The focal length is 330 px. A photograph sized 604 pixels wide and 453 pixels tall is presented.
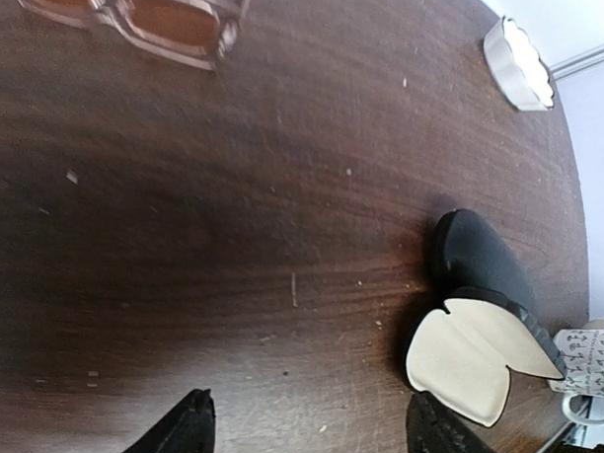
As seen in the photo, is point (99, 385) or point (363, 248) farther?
point (363, 248)

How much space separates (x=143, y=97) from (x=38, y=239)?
0.090m

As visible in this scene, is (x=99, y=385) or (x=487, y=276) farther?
(x=487, y=276)

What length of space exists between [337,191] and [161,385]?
148mm

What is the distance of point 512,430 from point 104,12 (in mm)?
515

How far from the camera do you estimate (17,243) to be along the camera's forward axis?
11.7 cm

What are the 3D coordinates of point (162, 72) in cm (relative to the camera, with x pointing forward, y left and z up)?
(16.2, 7.8, 8.7)

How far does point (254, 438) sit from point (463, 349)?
0.177 metres

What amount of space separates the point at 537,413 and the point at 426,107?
1.312ft

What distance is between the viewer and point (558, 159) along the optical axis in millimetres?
433

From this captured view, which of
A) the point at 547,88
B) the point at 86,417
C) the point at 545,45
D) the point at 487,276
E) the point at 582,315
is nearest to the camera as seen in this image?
the point at 86,417

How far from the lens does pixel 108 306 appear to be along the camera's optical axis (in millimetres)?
134

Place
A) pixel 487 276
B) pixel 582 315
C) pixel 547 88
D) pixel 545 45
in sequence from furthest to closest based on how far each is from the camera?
pixel 545 45, pixel 582 315, pixel 547 88, pixel 487 276

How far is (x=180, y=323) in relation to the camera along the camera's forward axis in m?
0.149

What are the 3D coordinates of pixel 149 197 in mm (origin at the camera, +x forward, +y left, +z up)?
(151, 75, 14)

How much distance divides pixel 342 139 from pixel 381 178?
0.125 feet

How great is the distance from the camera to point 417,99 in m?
0.260

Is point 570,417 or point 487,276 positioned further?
point 570,417

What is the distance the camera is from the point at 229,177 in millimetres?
173

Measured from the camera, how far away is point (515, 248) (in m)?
0.306

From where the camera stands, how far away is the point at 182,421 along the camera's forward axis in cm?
7.0

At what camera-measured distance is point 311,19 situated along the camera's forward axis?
219mm

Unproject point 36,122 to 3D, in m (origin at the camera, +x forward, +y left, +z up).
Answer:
(0.126, 0.135, 0.054)
